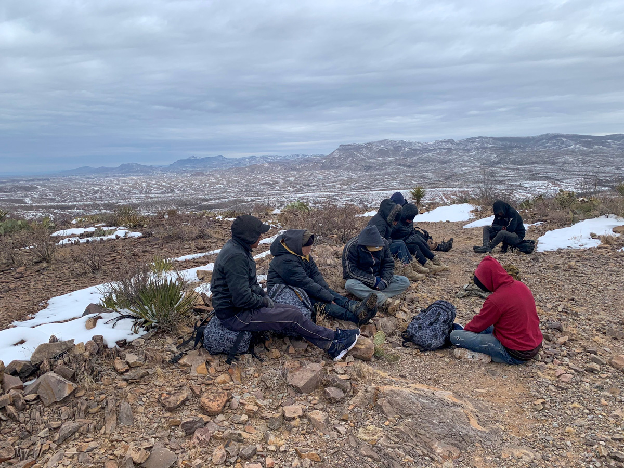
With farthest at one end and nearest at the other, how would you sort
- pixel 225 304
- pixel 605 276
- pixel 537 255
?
pixel 537 255, pixel 605 276, pixel 225 304

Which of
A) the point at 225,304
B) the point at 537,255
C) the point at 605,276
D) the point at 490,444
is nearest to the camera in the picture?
the point at 490,444

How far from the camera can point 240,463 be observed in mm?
2307

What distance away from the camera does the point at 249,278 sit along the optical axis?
3.41 meters

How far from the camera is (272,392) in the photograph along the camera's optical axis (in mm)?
2996

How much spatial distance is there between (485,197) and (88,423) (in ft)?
55.3

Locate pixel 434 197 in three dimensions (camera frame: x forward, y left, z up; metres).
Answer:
(31.05, -10.40, 3.07)

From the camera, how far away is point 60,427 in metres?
2.42

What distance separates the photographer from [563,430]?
2.59 meters

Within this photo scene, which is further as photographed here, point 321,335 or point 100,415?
point 321,335

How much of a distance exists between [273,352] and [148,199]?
6176cm

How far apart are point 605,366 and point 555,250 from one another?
489cm

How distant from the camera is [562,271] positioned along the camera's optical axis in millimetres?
6230

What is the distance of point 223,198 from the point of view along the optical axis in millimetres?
56500

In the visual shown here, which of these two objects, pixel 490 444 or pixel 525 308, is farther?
pixel 525 308

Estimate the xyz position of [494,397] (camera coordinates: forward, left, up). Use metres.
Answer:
(3.03, -1.51, -1.35)

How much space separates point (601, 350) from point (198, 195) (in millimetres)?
67358

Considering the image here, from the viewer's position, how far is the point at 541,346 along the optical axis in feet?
12.0

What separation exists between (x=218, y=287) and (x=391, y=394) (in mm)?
1718

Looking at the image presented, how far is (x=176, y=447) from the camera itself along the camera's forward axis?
7.76 ft

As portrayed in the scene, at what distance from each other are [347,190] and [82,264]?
2100 inches

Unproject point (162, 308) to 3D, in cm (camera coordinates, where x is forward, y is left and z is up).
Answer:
(375, 153, -77)

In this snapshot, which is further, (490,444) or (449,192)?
(449,192)
